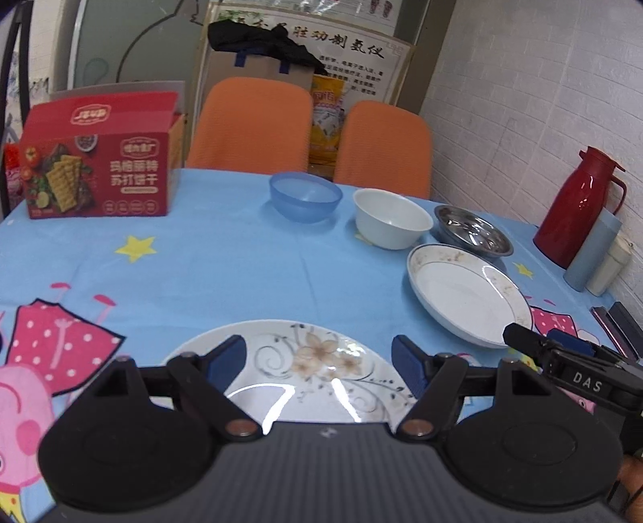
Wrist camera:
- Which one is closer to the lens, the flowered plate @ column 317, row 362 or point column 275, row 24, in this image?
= flowered plate @ column 317, row 362
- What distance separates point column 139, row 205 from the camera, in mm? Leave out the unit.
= 308
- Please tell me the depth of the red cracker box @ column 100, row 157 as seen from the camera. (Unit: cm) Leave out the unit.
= 25
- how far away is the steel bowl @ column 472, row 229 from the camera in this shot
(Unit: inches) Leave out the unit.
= 19
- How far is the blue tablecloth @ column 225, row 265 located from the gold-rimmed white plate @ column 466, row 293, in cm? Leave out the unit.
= 29
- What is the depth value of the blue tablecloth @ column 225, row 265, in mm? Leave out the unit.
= 291
